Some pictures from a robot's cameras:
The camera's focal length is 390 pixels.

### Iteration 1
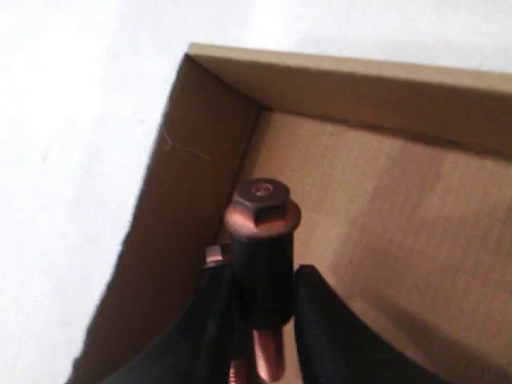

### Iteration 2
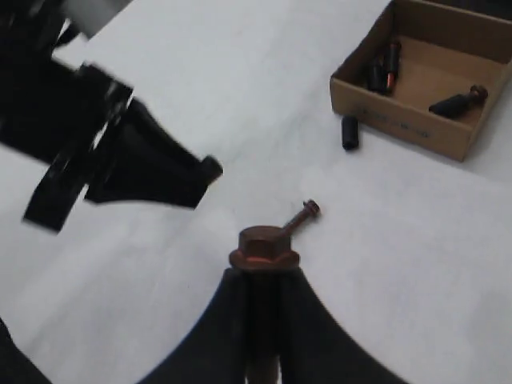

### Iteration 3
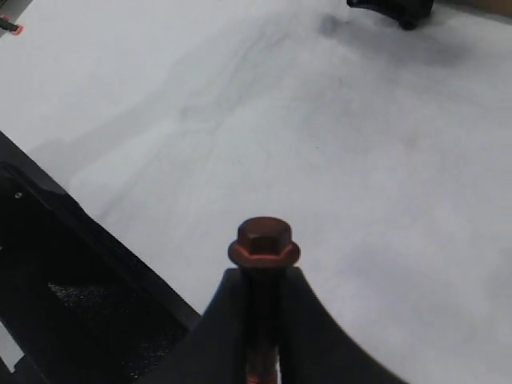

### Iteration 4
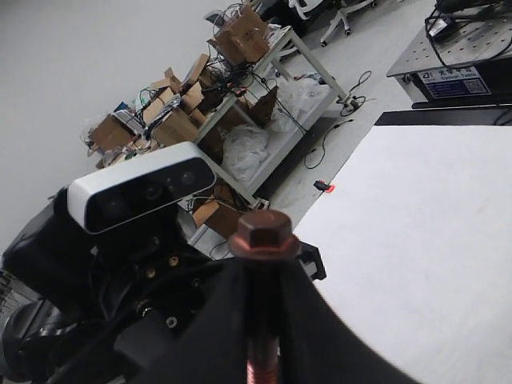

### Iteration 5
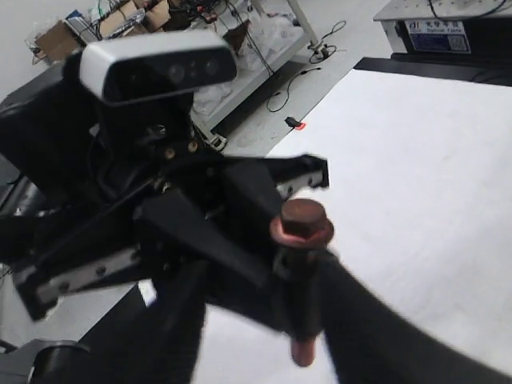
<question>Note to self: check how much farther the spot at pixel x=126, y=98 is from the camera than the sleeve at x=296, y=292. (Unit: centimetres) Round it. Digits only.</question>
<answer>3</answer>
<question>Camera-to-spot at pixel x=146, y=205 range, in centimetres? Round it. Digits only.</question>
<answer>15</answer>
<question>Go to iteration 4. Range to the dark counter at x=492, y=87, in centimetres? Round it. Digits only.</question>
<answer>68</answer>
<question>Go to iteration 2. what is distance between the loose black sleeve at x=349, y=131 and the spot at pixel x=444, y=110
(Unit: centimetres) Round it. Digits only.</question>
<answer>10</answer>
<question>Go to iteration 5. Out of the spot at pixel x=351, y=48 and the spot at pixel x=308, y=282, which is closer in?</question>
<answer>spot at pixel x=308, y=282</answer>
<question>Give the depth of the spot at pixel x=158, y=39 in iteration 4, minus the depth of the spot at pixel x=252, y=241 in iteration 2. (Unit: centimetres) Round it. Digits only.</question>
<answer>443</answer>
